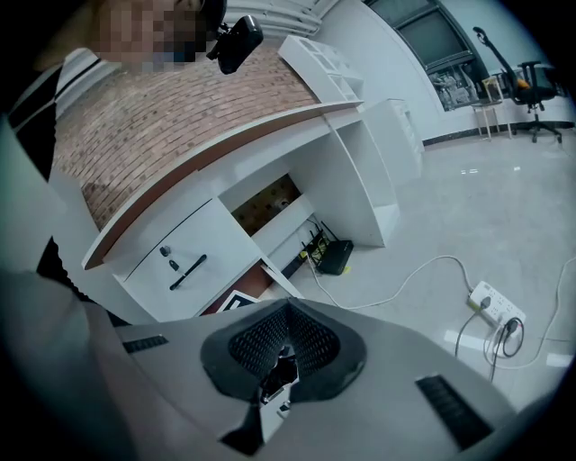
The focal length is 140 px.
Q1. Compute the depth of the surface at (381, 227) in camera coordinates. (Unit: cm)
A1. About 68.3 centimeters.

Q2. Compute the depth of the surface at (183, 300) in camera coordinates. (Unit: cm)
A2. About 23.9 centimeters.

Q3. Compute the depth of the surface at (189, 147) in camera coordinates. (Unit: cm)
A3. About 64.8 centimeters.

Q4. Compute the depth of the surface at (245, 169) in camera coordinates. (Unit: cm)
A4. About 31.6 centimeters.

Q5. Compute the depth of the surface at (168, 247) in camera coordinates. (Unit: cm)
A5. About 22.9 centimeters.

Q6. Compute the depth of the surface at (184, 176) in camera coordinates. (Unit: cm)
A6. About 24.2 centimeters.

